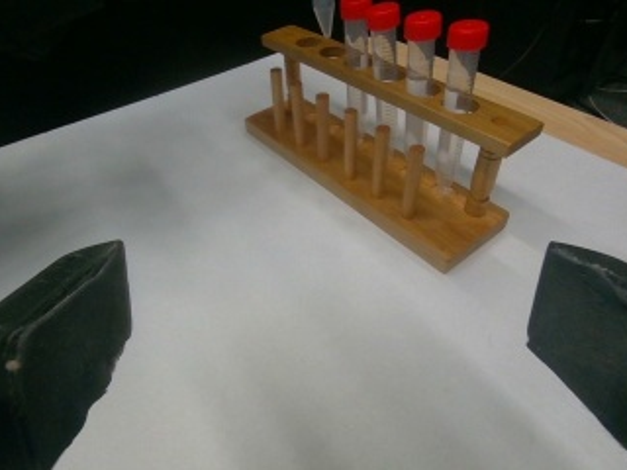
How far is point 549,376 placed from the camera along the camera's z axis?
0.24 m

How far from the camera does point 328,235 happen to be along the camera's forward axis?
12.41 inches

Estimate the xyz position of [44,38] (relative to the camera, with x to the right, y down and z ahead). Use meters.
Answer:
(-0.162, -0.119, 0.244)

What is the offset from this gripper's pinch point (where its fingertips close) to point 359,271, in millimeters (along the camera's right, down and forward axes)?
(29, 18, 179)

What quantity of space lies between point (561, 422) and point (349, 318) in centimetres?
11.8

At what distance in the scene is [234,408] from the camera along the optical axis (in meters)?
0.22

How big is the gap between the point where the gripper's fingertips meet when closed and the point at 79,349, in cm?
6.2

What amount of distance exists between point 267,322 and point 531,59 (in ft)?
4.93

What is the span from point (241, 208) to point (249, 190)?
2.3cm

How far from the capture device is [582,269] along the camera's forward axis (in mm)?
78

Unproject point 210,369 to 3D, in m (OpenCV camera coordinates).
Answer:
(-0.059, 0.077, 0.241)

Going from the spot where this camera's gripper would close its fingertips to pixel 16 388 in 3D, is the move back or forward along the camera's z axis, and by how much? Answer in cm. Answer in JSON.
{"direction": "back", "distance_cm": 5.9}

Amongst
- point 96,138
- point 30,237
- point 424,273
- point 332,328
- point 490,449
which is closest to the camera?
point 490,449

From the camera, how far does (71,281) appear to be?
67mm

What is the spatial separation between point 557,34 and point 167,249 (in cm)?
150.1

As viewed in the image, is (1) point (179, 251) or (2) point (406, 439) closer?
(2) point (406, 439)

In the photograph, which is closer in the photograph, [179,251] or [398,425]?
[398,425]

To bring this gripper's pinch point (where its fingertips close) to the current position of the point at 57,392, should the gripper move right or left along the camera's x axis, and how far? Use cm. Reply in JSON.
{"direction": "left", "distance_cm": 4.0}

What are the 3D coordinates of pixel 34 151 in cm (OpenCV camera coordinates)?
(-28.0, -8.4, 40.8)

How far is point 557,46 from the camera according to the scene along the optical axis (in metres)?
1.39

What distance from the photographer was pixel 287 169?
375 millimetres

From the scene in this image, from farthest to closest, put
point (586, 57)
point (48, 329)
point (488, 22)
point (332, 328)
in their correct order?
1. point (586, 57)
2. point (488, 22)
3. point (332, 328)
4. point (48, 329)

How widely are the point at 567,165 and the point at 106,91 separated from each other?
586mm

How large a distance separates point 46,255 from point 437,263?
0.28 metres

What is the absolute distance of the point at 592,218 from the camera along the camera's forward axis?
321 mm

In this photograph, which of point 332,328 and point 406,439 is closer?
point 406,439

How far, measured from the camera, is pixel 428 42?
0.863 feet
